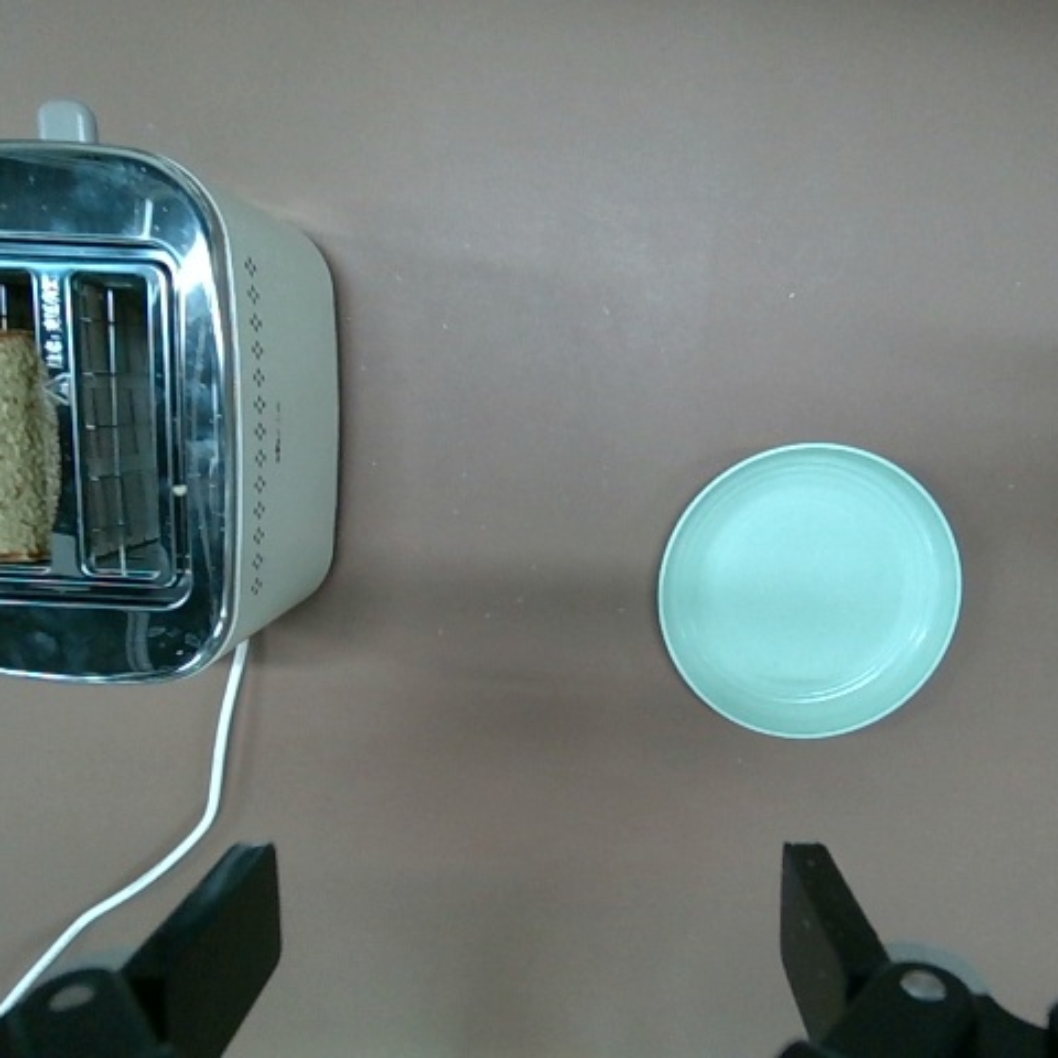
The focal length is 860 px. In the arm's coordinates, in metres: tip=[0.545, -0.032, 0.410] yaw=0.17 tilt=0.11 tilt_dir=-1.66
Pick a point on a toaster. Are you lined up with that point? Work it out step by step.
Toaster: pixel (175, 307)
Spot straight below the gripper: (589, 512)
Offset right in the image ~ -0.178 m
Offset up in the image ~ 0.125 m
Image right, in the arm's axes = (cos(yaw), sin(yaw)) = (cos(0.17), sin(0.17)) = (0.986, 0.169)
Image up, in the arm's axes = (-sin(yaw), cos(yaw)) = (-0.169, 0.986)
Move = offset right * image right + offset up * image up = -0.178 * (0.986, 0.169) + 0.125 * (-0.169, 0.986) = (-0.197, 0.093) m
Goal = tip + move = (0.545, -0.032) + (-0.197, 0.093) = (0.348, 0.061) m
Distance to move = sqrt((-0.197)**2 + 0.093**2) = 0.218 m
Lined up (within 0.02 m)? 0.218 >= 0.02, so no
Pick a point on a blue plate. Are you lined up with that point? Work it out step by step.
Blue plate: pixel (812, 567)
Spot straight below the gripper: (589, 512)
Offset right in the image ~ 0.150 m
Offset up in the image ~ -0.038 m
Image right, in the arm's axes = (cos(yaw), sin(yaw)) = (cos(0.17), sin(0.17)) = (0.986, 0.169)
Image up, in the arm's axes = (-sin(yaw), cos(yaw)) = (-0.169, 0.986)
Move = offset right * image right + offset up * image up = 0.150 * (0.986, 0.169) + (-0.038) * (-0.169, 0.986) = (0.154, -0.012) m
Goal = tip + move = (0.545, -0.032) + (0.154, -0.012) = (0.699, -0.044) m
Distance to move = sqrt(0.154**2 + (-0.012)**2) = 0.154 m
Lined up (within 0.02 m)? 0.154 >= 0.02, so no
